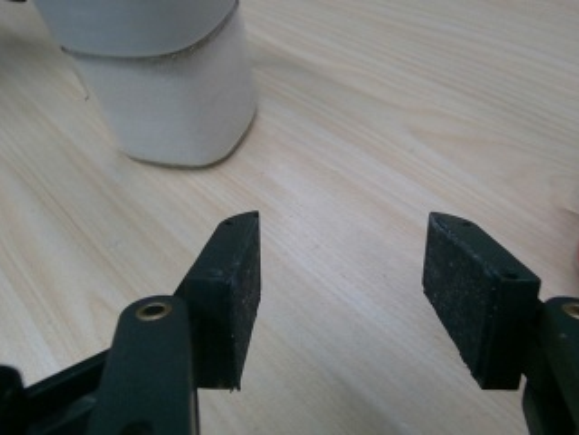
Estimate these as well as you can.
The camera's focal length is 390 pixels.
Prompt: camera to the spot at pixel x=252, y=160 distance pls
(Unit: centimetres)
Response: 21.5 centimetres

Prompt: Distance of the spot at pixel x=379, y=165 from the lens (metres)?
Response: 0.206 metres

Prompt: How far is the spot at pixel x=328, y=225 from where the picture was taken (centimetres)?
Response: 18.5 centimetres

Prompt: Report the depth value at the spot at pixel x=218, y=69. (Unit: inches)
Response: 7.2 inches

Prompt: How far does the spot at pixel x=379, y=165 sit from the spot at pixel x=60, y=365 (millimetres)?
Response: 167 millimetres

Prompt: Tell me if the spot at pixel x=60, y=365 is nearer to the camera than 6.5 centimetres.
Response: no

